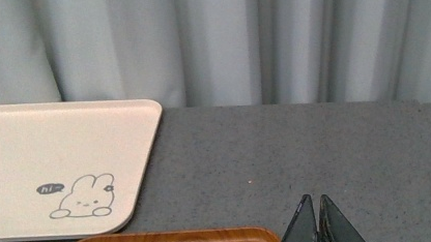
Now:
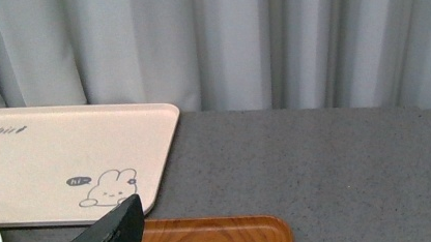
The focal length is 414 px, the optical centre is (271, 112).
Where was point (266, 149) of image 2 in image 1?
[256, 149]
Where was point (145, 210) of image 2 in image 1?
[122, 221]
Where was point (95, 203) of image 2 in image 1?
[68, 214]
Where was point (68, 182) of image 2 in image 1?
[39, 190]
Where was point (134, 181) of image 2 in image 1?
[111, 188]
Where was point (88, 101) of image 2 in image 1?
[62, 98]
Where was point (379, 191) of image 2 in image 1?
[378, 196]
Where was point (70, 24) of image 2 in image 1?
[40, 15]
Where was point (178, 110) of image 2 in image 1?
[161, 106]
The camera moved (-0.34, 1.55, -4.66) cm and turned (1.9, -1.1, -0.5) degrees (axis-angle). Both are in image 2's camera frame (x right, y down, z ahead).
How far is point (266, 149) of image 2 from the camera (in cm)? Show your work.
In image 1: (256, 149)
Lens distortion: small
Corrected for the turn = (256, 149) rotated by (-1.9, 1.1, 0.5) degrees = (264, 163)
Disparity in y = 163 − 149 = 14 px
Pixels from centre = 163 − 112 = 51 px
Depth = (focal length × move down − pixels from centre × move ahead) ÷ disparity = (414 × 1.55 − 51 × (-4.66)) ÷ 14 = (641.7 − (-237.66)) ÷ 14 = 879.36 ÷ 14 = 62.8 cm
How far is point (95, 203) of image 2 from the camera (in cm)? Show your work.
In image 1: (68, 214)
Lens distortion: small
Corrected for the turn = (68, 214) rotated by (-1.9, 1.1, 0.5) degrees = (75, 226)
Disparity in y = 226 − 203 = 23 px
Pixels from centre = 226 − 112 = 114 px
Depth = (focal length × move down − pixels from centre × move ahead) ÷ disparity = (414 × 1.55 − 114 × (-4.66)) ÷ 23 = (641.7 − (-531.24)) ÷ 23 = 1172.94 ÷ 23 = 51.0 cm
